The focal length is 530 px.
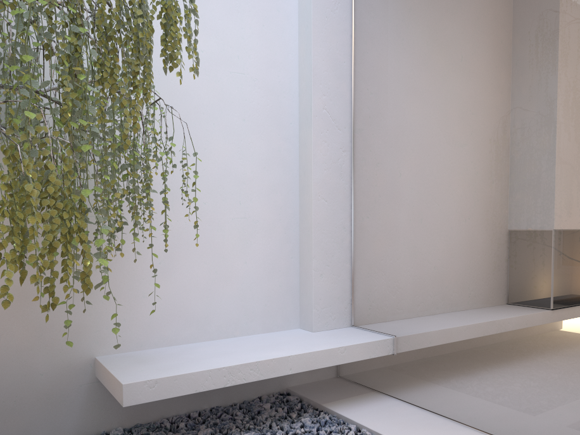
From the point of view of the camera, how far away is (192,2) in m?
2.32

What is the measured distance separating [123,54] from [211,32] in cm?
139

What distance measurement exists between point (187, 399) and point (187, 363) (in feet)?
1.97

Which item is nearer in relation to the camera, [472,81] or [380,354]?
[472,81]

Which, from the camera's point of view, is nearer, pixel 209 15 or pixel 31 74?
pixel 31 74

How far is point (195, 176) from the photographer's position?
2780 mm

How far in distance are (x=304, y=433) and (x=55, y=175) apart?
185cm

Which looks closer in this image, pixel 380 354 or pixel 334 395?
pixel 380 354

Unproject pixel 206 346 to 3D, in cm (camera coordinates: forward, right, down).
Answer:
(328, -45, 75)

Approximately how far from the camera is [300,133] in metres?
3.70

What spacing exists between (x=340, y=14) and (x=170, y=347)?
2.30 m

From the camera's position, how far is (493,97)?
2499mm

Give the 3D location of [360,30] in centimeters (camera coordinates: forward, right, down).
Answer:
(360, 43, -121)

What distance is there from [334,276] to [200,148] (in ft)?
3.68

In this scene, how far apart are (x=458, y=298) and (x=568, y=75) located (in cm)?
123

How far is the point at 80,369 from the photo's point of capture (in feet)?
10.4

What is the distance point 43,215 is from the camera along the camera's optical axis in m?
1.67

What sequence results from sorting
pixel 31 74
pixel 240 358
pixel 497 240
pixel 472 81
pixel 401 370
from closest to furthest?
1. pixel 31 74
2. pixel 497 240
3. pixel 472 81
4. pixel 240 358
5. pixel 401 370

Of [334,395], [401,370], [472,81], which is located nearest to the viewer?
[472,81]

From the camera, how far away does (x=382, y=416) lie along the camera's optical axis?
114 inches

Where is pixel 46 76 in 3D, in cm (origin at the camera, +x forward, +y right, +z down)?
(316, -115, -67)

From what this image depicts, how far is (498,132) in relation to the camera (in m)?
2.46

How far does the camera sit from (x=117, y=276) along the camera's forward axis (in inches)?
128
